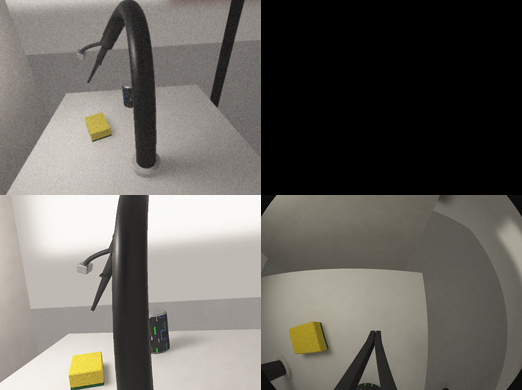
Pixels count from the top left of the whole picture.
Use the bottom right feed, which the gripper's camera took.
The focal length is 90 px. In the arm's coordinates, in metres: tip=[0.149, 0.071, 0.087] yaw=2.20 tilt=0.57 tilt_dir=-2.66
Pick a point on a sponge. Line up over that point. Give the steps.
Sponge: pixel (308, 338)
Spot straight below the gripper: (377, 329)
Gap right in the image ≈ -0.172 m
Gap up in the image ≈ -0.041 m
Image right, in the arm's axes = (cos(yaw), sin(yaw)) = (cos(2.20), sin(2.20)) = (-0.589, 0.808)
Image up, in the arm's axes = (-sin(yaw), cos(yaw)) = (-0.808, -0.589)
Move = gap right * image right + gap up * image up = -0.172 * (-0.589, 0.808) + (-0.041) * (-0.808, -0.589) = (0.134, -0.115) m
Target = tip + move = (0.149, 0.071) + (0.134, -0.115) = (0.283, -0.044) m
Distance to move = sqrt(0.134^2 + (-0.115)^2) = 0.177 m
Already lined up (within 0.02 m)? 0.177 >= 0.02, so no
